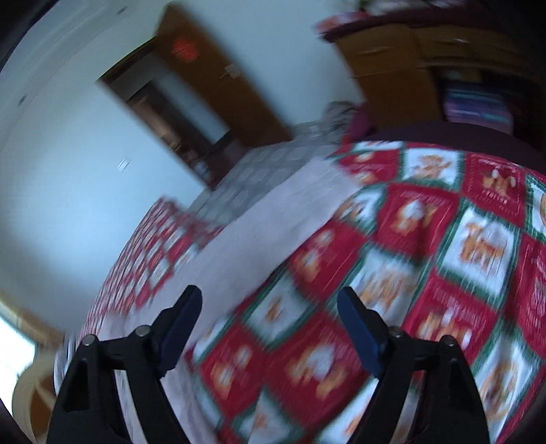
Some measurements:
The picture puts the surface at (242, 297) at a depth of two hundred forty millimetres.
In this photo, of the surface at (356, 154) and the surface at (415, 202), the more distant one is the surface at (356, 154).
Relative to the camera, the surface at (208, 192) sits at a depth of two thousand three hundred twenty-seven millimetres.
